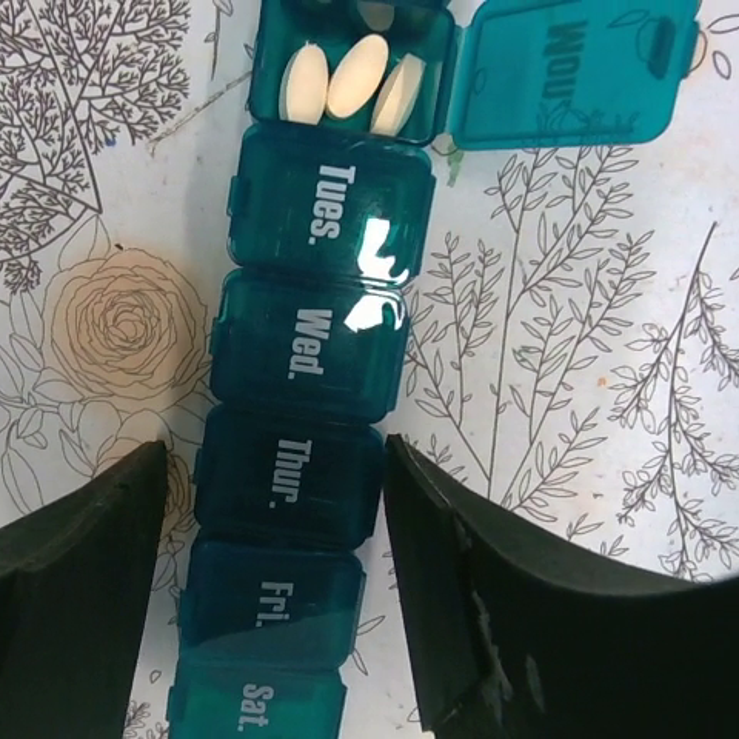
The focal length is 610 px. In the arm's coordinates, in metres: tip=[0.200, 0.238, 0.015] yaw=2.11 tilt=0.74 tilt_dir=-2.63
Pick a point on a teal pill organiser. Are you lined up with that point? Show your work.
Teal pill organiser: at (277, 478)
Where the gripper would land if it went straight down: (275, 453)
Error right in the image ≈ 0.000 m
Error up in the image ≈ 0.000 m
Image right, in the arm's axes = (cos(yaw), sin(yaw)) = (cos(2.11), sin(2.11)) = (-0.513, 0.858)
Image up, in the arm's axes = (-sin(yaw), cos(yaw)) = (-0.858, -0.513)
Move = error right · image right + error up · image up = 0.000 · (-0.513, 0.858) + 0.000 · (-0.858, -0.513) = (0.000, 0.000) m
New position = tip + move = (0.200, 0.238) + (0.000, 0.000) = (0.200, 0.238) m
Distance to move = √(0.000² + 0.000²) = 0.000 m
Lined up (within 0.02 m)? 0.000 < 0.02, so yes
